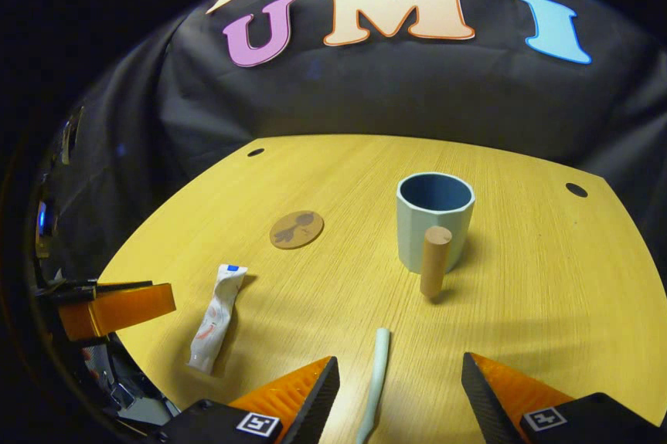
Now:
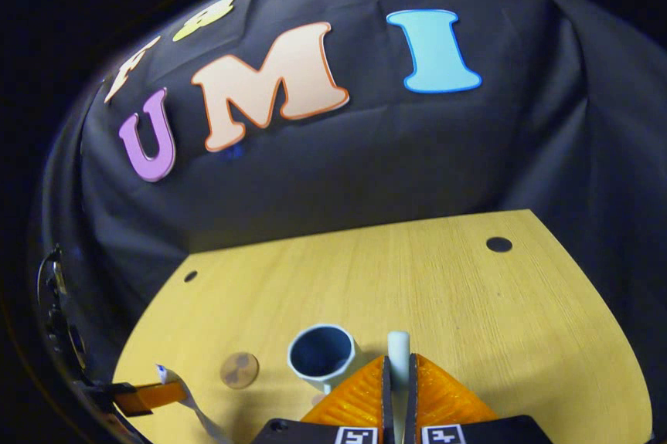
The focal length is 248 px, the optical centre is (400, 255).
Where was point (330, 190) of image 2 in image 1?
[434, 102]
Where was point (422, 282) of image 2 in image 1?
[508, 193]
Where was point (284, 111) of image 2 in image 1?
[411, 29]
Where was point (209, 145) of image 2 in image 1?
[328, 40]
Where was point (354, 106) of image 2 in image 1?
[477, 42]
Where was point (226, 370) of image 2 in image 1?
[279, 227]
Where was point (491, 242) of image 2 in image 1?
[570, 186]
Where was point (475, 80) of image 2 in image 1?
[586, 59]
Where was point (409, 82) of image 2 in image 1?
[530, 41]
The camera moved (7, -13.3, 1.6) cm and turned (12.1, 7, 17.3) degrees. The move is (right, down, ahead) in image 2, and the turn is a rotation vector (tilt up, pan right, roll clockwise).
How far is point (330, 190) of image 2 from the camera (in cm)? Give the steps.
Match in image 1: (434, 102)
Lens distortion: too large to triangulate
Depth by eye ≈ 55.1 cm
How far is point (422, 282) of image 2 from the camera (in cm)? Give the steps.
Match in image 1: (508, 193)
Lens distortion: too large to triangulate
Depth by eye ≈ 41.9 cm
